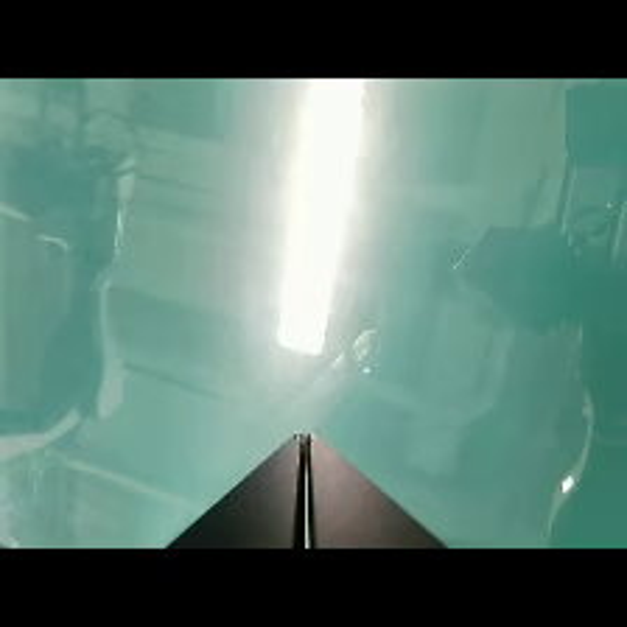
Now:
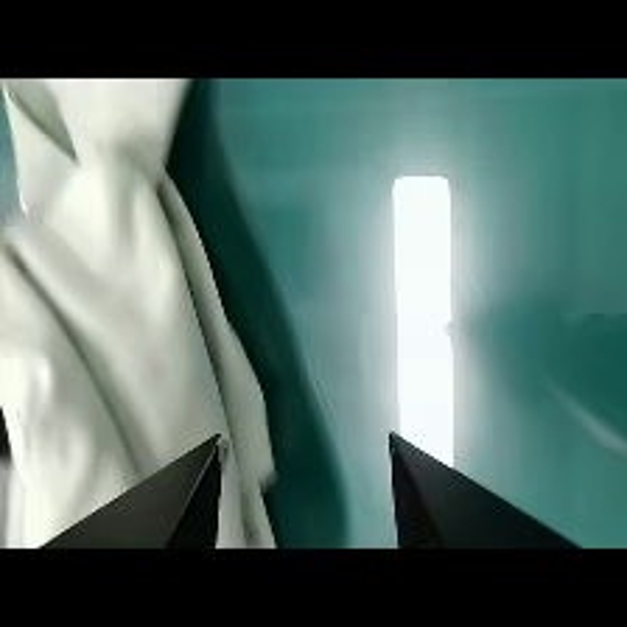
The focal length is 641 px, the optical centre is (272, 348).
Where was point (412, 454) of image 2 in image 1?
on the gripper
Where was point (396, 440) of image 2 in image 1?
on the gripper
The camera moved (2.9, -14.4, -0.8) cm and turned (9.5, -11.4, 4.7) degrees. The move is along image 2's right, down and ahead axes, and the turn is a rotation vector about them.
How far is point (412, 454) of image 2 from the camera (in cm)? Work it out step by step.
In image 1: it moves with the camera, so can't triangulate
Depth by eye ≈ 17.5 cm
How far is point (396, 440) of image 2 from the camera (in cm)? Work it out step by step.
In image 1: it moves with the camera, so can't triangulate
Depth by eye ≈ 18.8 cm
